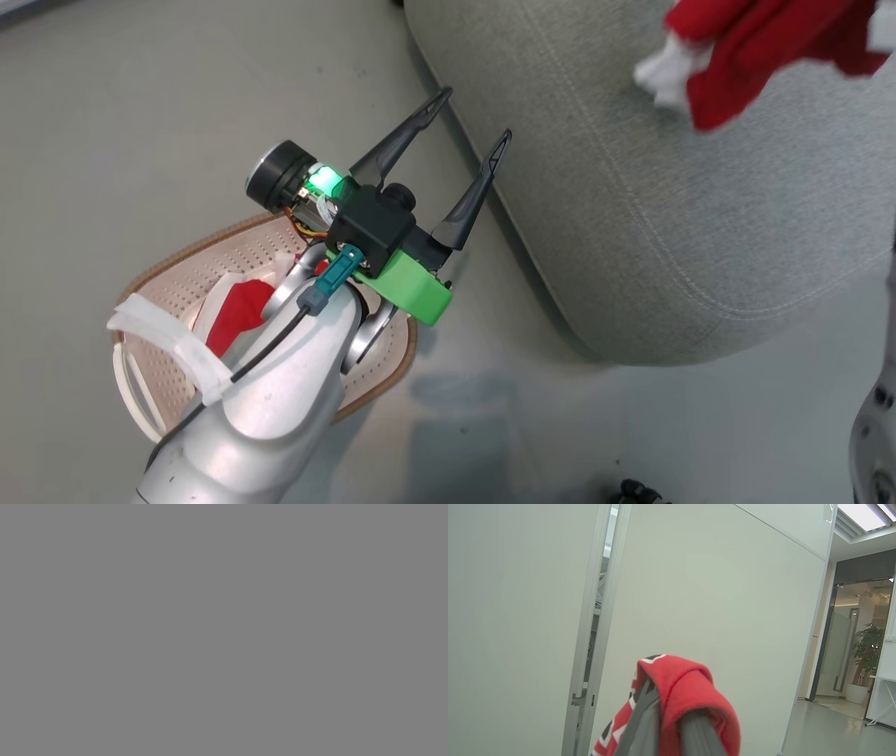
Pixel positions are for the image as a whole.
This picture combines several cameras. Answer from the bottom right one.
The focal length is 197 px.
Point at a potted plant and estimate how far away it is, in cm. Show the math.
Pixel: (868, 652)
Edges: (855, 702), (872, 623)
Size in pixels = √((872 - 855)² + (702 - 623)²) = 81 px
Physical size ≈ 153.7 cm
Distance = focal length × physical size / size in pixels = 197 × 153.7 / 81 = 373.8 cm
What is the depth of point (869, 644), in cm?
357.4
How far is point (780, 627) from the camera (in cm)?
87.6
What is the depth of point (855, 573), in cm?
375.3
